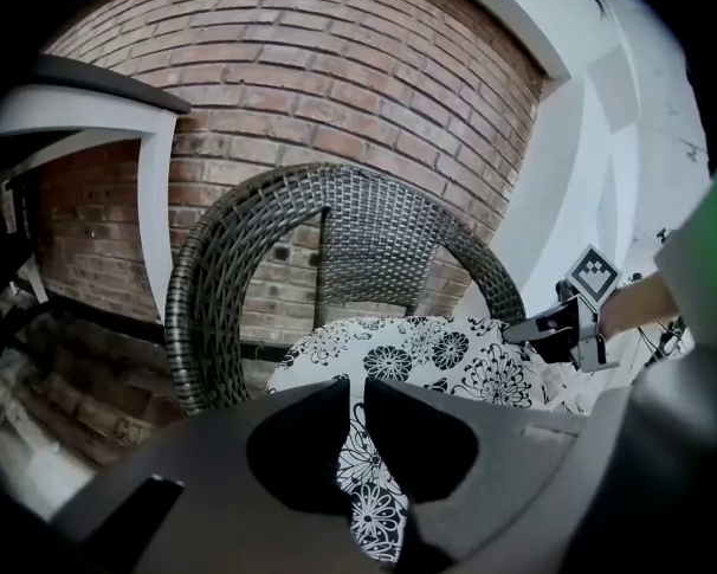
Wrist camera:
> I'd like the distance from the camera to the surface at [370, 249]. Roughly is fine.
14 inches
> checking depth order, the surface at [498, 218] or the surface at [490, 260] nearer the camera?
the surface at [490, 260]
> What's the front-to-back distance from the surface at [233, 247] to the surface at [226, 166], relative to the camera? Roughly is fine.
6 inches
